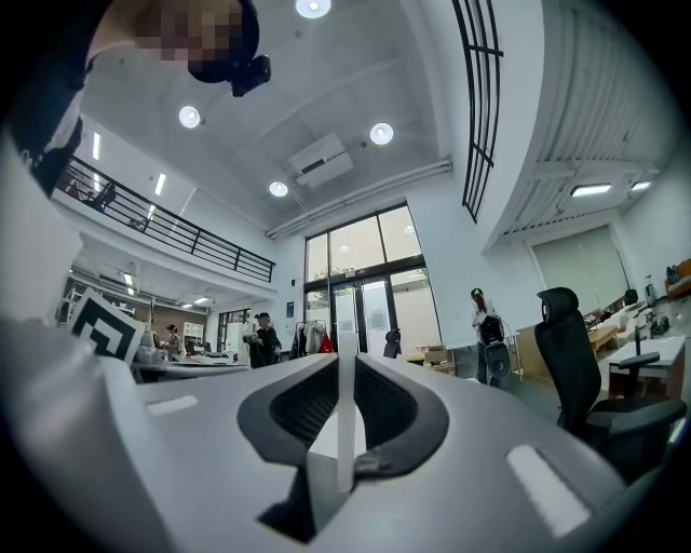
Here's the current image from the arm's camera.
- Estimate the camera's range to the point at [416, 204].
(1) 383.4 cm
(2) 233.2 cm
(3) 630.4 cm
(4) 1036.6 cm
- (1)
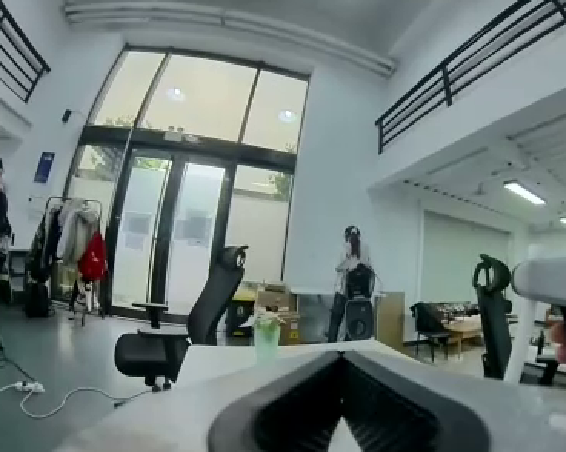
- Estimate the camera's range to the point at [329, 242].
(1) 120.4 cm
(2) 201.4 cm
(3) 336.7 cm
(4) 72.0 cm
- (3)
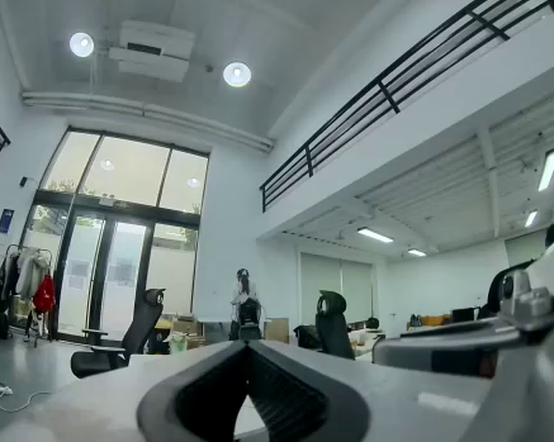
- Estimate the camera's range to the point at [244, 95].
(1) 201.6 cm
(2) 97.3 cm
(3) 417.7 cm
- (3)
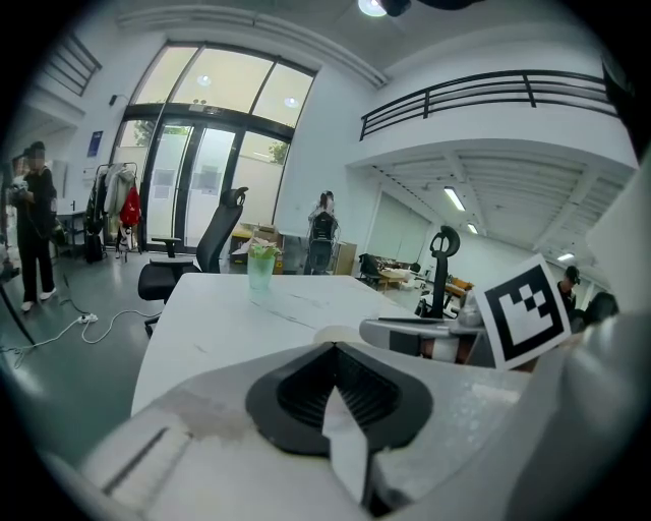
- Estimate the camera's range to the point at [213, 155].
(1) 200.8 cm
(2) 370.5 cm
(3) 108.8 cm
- (1)
